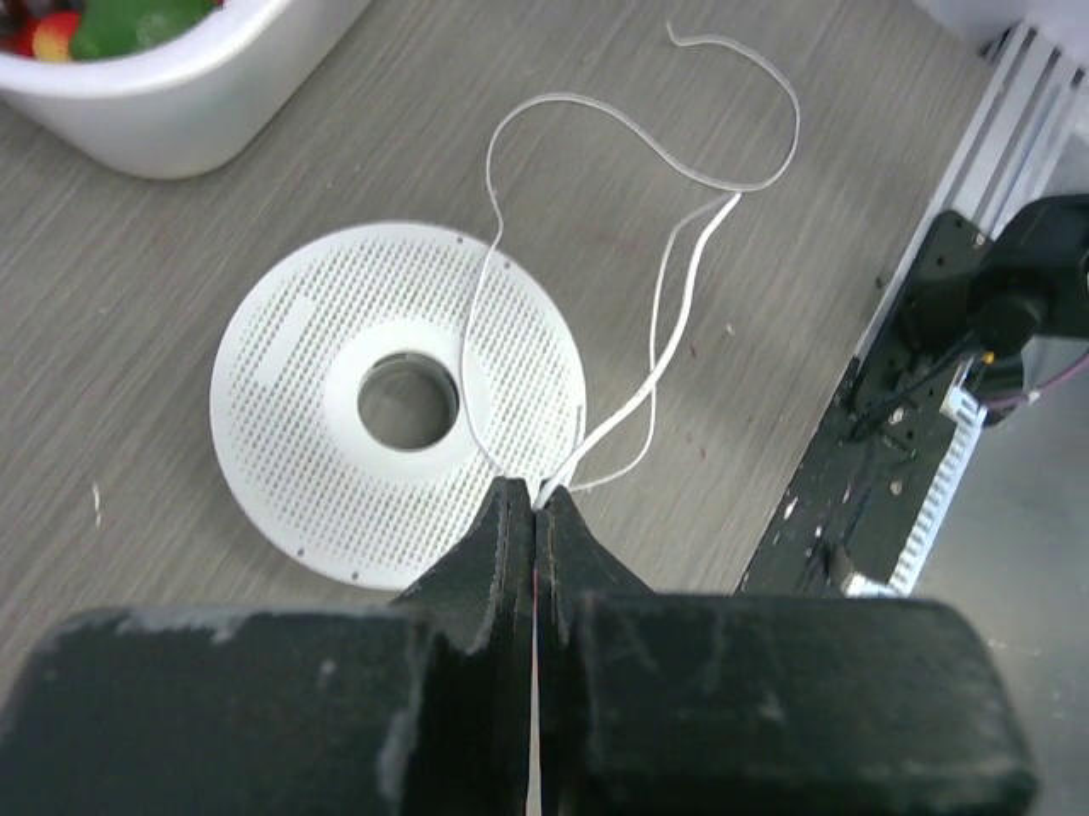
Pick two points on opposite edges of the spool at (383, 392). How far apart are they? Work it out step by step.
Physical span ≈ 19.6 cm
Opposite edges: (240, 503), (531, 279)
Span in pixels = √((531 − 240)² + (503 − 279)²) = 367 px
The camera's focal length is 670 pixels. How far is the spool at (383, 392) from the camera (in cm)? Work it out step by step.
Depth = focal length × physical span ÷ span in pixels = 670 × 19.6 ÷ 367 = 35.8 cm
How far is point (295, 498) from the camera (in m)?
0.34
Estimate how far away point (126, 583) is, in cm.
37.6
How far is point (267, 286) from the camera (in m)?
0.35
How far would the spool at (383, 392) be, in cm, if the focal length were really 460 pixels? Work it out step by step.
Depth = focal length × physical span ÷ span in pixels = 460 × 19.6 ÷ 367 = 24.6 cm
